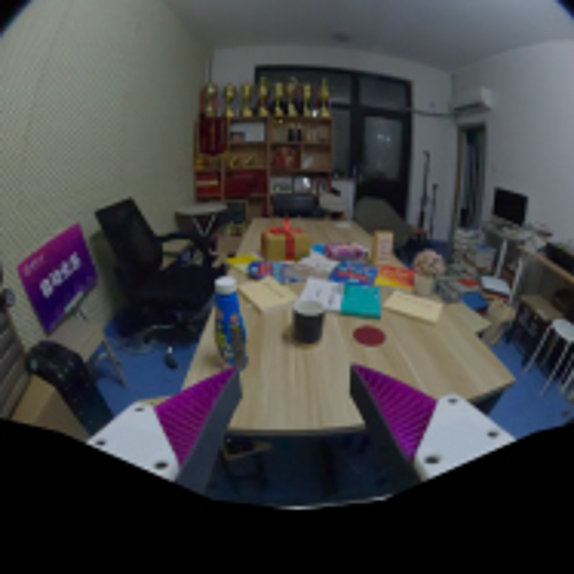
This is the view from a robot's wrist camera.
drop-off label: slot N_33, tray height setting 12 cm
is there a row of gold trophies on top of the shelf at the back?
Yes, several gold trophies are lined up along the top of the shelf.
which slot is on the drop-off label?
The drop-off label says slot N_33.
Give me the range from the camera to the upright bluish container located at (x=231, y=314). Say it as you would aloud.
Five hundred forty millimetres.
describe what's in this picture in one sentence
A two-jawed gripper with purple ribbed pads faces a wooden table holding a blue bottle, a dark mug, papers and a gift box with a red bow, in a cluttered office with a shelf of trophies at the back.
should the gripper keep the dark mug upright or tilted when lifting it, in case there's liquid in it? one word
Upright
